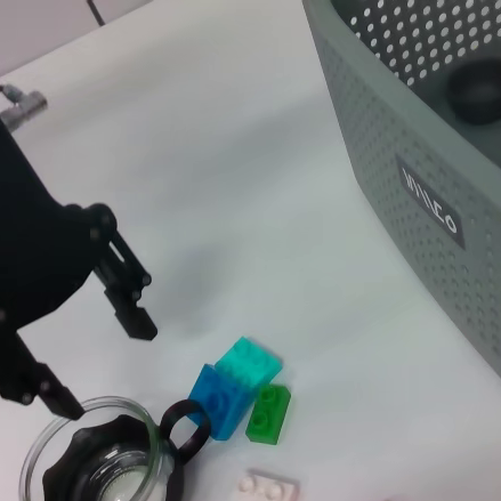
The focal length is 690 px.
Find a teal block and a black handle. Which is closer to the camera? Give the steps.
Teal block: at (245, 362), depth ≈ 39.9 cm
Black handle: at (185, 407), depth ≈ 36.1 cm
Depths: 36.1 < 39.9
Closer: black handle
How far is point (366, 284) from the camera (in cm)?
41.9
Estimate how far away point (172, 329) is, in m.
0.45
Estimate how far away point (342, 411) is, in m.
0.37
